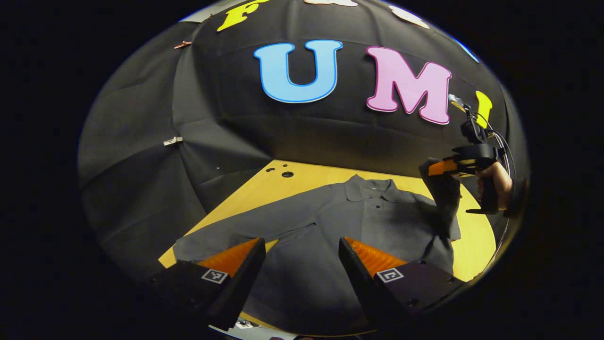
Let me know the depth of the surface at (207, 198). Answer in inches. 28.6 inches
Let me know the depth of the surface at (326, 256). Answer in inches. 11.3 inches
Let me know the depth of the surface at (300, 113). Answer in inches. 21.7 inches
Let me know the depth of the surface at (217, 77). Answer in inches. 19.5 inches
